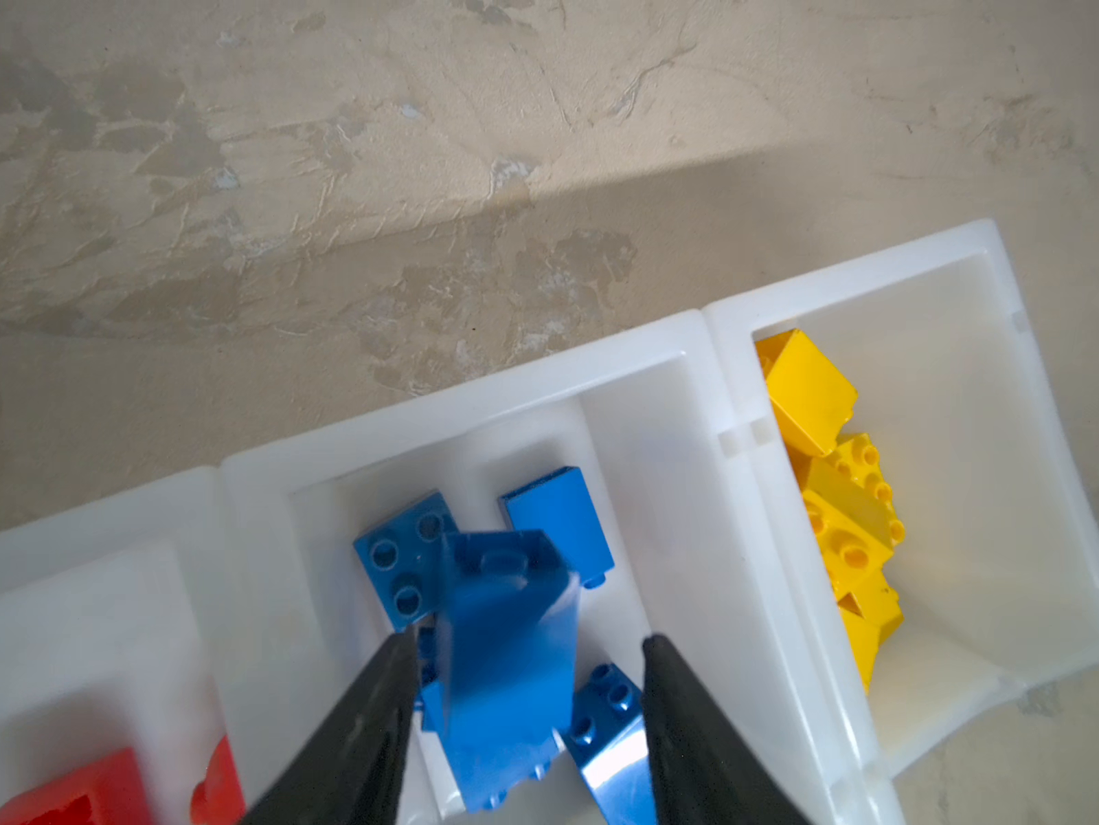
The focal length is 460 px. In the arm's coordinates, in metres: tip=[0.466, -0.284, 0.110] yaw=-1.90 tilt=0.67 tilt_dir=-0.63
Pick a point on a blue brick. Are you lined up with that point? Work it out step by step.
Blue brick: at (506, 623)
Where the gripper would land if lowered vertically: (497, 617)
Error right in the image ≈ 0.003 m
Error up in the image ≈ -0.001 m
Image right, in the arm's axes = (cos(yaw), sin(yaw)) = (cos(-1.90), sin(-1.90)) = (-0.323, -0.946)
Image up, in the arm's axes = (-sin(yaw), cos(yaw)) = (0.946, -0.323)
Move = error right × image right + error up × image up = 0.003 × (-0.323, -0.946) + (-0.001) × (0.946, -0.323) = (-0.002, -0.003) m
Goal = tip + move = (0.466, -0.284) + (-0.002, -0.003) = (0.464, -0.287) m
Distance to move = √((-0.002)² + (-0.003)²) = 0.004 m
Lined up (within 0.02 m)? 0.004 < 0.02, so yes
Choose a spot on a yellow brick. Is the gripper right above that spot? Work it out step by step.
Yellow brick: at (812, 397)
Where the gripper would land if lowered vertically: (497, 617)
Error right in the image ≈ 0.130 m
Error up in the image ≈ 0.067 m
Image right, in the arm's axes = (cos(yaw), sin(yaw)) = (cos(-1.90), sin(-1.90)) = (-0.323, -0.946)
Image up, in the arm's axes = (-sin(yaw), cos(yaw)) = (0.946, -0.323)
Move = error right × image right + error up × image up = 0.130 × (-0.323, -0.946) + 0.067 × (0.946, -0.323) = (0.021, -0.145) m
Goal = tip + move = (0.466, -0.284) + (0.021, -0.145) = (0.487, -0.429) m
Distance to move = √(0.021² + (-0.145)²) = 0.147 m
Lined up (within 0.02 m)? 0.147 ≥ 0.02, so no
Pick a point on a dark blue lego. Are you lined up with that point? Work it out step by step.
Dark blue lego: at (547, 505)
Where the gripper would land if lowered vertically: (497, 617)
Error right in the image ≈ 0.024 m
Error up in the image ≈ 0.027 m
Image right, in the arm's axes = (cos(yaw), sin(yaw)) = (cos(-1.90), sin(-1.90)) = (-0.323, -0.946)
Image up, in the arm's axes = (-sin(yaw), cos(yaw)) = (0.946, -0.323)
Move = error right × image right + error up × image up = 0.024 × (-0.323, -0.946) + 0.027 × (0.946, -0.323) = (0.018, -0.031) m
Goal = tip + move = (0.466, -0.284) + (0.018, -0.031) = (0.484, -0.315) m
Distance to move = √(0.018² + (-0.031)²) = 0.036 m
Lined up (within 0.02 m)? 0.036 ≥ 0.02, so no
